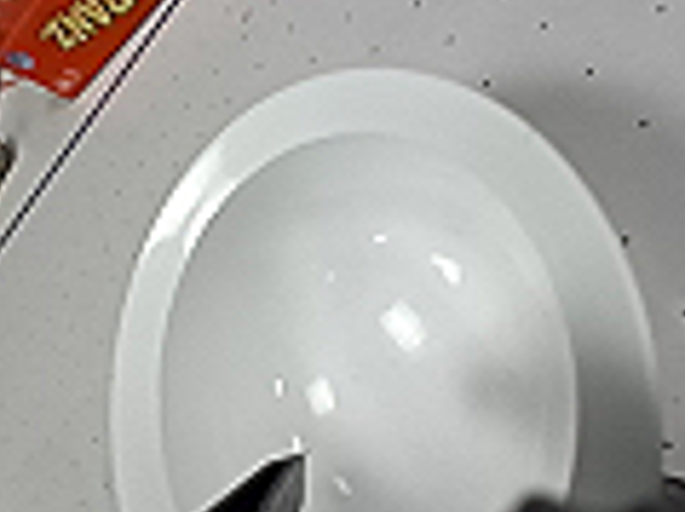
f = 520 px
In camera coordinates, the spot at <682, 89> has a depth of 13.6 cm.
The spot at <141, 175> has a depth from the camera of 31.0 cm.
In this image, the depth of the spot at <8, 371> is roughly 37.9 cm.
The spot at <566, 198> lies at roughly 8.7 cm from the camera.
The nearer to the camera, of the spot at <54, 204> and the spot at <480, 336>, is the spot at <480, 336>.
Seen from the camera, the spot at <330, 31> lies at a depth of 23.0 cm.
